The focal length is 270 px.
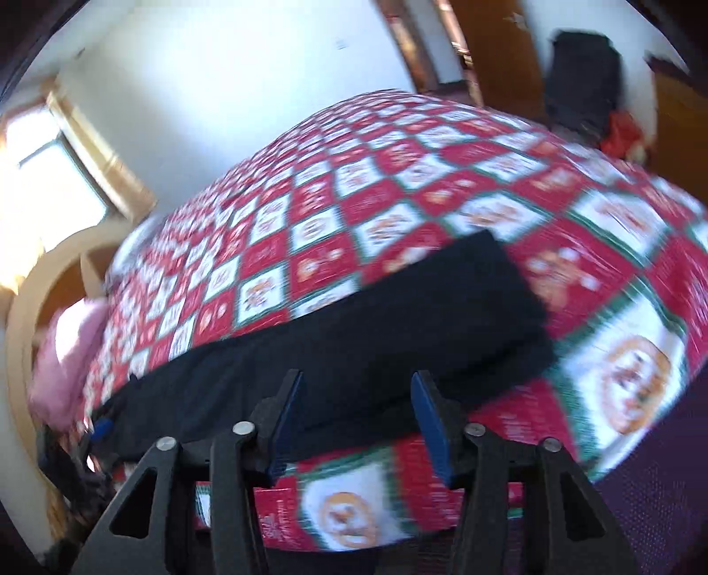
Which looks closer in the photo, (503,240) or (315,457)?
(315,457)

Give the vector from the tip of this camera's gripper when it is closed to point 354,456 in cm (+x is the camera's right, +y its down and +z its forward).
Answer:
(-0.3, 6.5, 3.2)

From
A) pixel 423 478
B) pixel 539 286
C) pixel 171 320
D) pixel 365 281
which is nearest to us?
pixel 423 478

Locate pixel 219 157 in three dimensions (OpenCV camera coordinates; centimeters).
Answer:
(-122.7, -131.5, 194.4)

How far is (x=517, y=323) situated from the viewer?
143 mm

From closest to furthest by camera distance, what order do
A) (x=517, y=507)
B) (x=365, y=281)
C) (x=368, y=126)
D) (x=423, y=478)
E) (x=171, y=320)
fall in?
(x=517, y=507) < (x=423, y=478) < (x=365, y=281) < (x=171, y=320) < (x=368, y=126)

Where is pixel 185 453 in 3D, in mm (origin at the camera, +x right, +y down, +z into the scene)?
(-53, 46, 63)

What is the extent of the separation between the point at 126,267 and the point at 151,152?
1.488 meters

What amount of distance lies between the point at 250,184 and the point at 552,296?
2.881 ft

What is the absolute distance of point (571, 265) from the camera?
0.468 ft

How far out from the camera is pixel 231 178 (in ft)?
3.530

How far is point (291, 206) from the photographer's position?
1.671ft

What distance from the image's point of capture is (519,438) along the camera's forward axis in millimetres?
105

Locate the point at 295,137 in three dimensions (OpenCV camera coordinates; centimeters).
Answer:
(-27.2, -74.1, 102.4)

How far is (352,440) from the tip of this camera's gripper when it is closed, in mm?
67

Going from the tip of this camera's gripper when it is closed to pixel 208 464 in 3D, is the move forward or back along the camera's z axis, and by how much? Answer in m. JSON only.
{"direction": "back", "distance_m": 0.069}

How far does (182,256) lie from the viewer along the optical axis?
0.677 meters

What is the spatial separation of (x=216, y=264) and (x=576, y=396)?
59.1 cm

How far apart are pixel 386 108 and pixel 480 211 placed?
2.435 feet

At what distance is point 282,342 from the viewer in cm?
27.1

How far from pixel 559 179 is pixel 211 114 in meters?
2.524

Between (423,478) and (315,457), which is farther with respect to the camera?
(315,457)

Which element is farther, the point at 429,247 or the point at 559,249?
the point at 429,247

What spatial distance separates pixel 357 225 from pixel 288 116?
7.177 ft

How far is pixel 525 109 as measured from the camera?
1572 mm

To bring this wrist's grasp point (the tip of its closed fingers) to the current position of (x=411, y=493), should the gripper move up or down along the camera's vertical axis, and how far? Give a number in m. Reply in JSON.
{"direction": "down", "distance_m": 0.070}

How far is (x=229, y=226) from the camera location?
609mm
